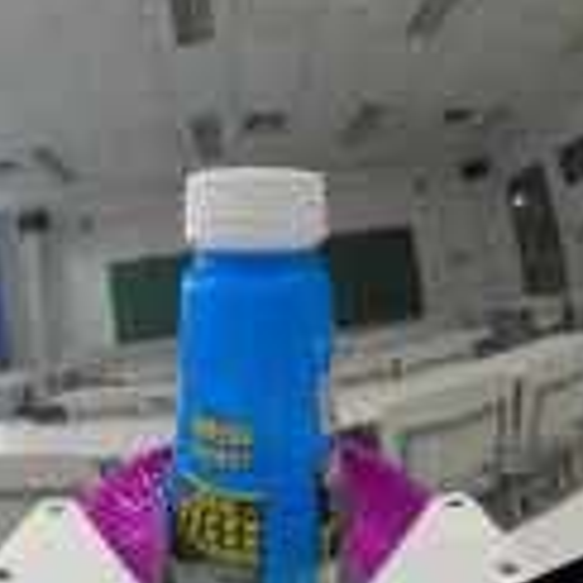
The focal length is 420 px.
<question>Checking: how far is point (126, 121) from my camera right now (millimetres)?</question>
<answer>3812 mm</answer>
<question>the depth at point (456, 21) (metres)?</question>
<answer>2.988 m</answer>
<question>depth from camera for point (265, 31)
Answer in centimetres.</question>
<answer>291.3 cm</answer>
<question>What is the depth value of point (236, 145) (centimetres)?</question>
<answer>495.1 cm</answer>
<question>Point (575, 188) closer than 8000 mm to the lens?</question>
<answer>yes</answer>
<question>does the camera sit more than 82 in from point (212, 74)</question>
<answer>yes</answer>
